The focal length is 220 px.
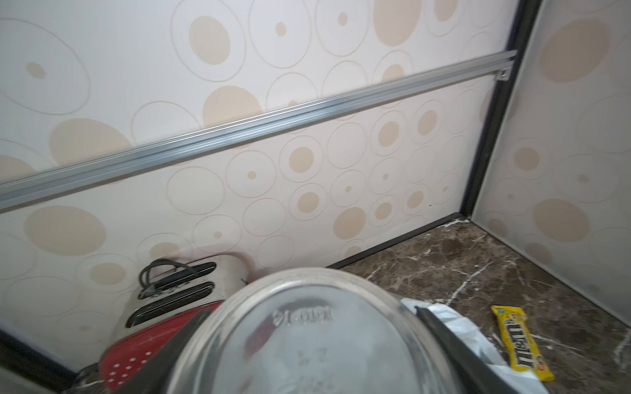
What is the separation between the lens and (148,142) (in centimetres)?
37.2

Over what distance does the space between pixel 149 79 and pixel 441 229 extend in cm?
79.4

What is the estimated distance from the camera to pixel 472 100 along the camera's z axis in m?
0.569

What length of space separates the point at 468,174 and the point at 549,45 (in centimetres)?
33.3

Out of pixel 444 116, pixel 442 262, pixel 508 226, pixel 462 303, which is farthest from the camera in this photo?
pixel 508 226

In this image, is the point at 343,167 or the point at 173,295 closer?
the point at 173,295

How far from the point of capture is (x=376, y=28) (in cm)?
41.2

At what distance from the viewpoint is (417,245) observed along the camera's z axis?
66.1 centimetres

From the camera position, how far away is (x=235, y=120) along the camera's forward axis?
0.405 meters

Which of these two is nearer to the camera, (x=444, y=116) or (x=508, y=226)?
(x=444, y=116)

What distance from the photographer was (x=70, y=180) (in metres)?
0.341

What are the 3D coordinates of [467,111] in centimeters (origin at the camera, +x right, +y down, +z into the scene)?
(40.9, -21.2, 58.0)

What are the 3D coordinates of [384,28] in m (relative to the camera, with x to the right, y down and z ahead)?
(0.136, -0.300, 0.417)

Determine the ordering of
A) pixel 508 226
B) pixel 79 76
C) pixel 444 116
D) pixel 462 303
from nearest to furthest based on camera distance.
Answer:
pixel 79 76, pixel 462 303, pixel 444 116, pixel 508 226

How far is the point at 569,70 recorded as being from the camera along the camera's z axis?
1.500 ft

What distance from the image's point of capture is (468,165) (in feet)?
2.244

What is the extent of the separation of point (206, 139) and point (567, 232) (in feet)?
2.739

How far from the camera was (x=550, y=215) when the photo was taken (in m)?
0.553

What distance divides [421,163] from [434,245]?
233 mm

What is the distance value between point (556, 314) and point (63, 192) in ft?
3.184

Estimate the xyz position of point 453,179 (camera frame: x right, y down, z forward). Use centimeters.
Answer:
(44.3, -5.2, 69.2)

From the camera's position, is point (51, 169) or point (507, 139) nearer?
point (51, 169)

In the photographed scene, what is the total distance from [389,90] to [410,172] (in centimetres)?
25.2
